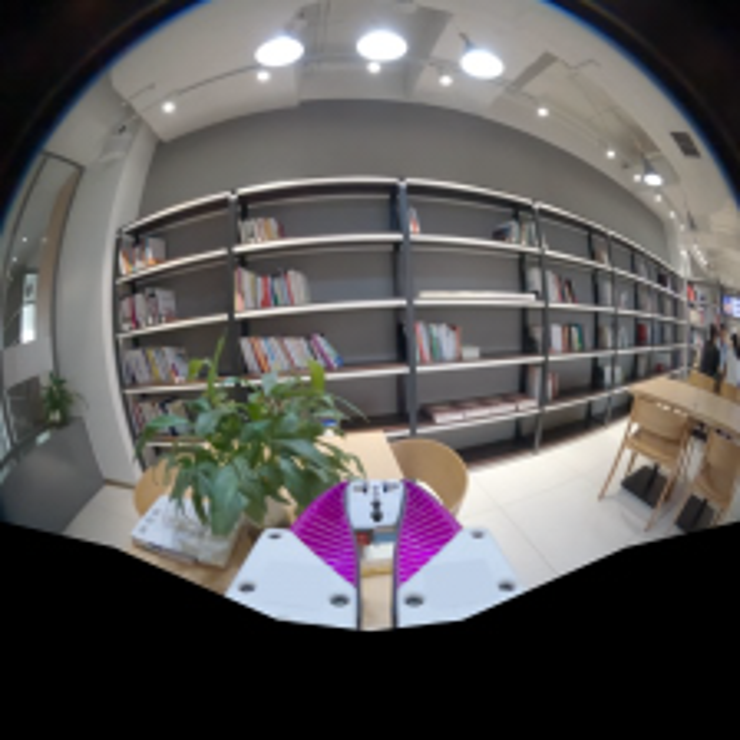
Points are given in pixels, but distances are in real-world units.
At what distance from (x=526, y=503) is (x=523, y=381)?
44.08 inches

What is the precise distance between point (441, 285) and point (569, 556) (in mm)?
1959

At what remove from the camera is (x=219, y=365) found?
1882 millimetres

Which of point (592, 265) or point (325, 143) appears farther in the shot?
point (592, 265)

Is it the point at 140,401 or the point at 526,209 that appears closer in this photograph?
the point at 140,401

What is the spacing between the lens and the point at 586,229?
79.75 inches

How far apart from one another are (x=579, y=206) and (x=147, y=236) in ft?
13.58

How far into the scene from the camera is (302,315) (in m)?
1.91

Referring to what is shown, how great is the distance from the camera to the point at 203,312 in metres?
1.80

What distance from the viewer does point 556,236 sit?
2060 mm

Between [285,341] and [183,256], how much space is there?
111.4 cm

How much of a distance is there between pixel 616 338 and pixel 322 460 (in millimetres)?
3197

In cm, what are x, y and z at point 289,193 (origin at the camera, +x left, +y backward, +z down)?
(55.3, -163.9, -119.2)

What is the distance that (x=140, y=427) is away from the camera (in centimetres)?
170.5

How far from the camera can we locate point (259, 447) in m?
0.39

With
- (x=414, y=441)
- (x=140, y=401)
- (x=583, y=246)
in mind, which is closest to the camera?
(x=414, y=441)

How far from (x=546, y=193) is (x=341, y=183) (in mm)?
2010

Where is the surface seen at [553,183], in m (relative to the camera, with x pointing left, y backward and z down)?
(-1.843, -1.981, -1.875)

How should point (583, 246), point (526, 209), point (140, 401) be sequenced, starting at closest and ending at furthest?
point (140, 401)
point (526, 209)
point (583, 246)

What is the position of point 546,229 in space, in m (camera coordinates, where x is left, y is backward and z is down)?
(-1.603, -2.036, -1.271)

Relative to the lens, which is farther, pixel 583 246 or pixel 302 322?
pixel 583 246

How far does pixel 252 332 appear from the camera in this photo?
1.87 metres

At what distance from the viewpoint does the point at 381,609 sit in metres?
0.32
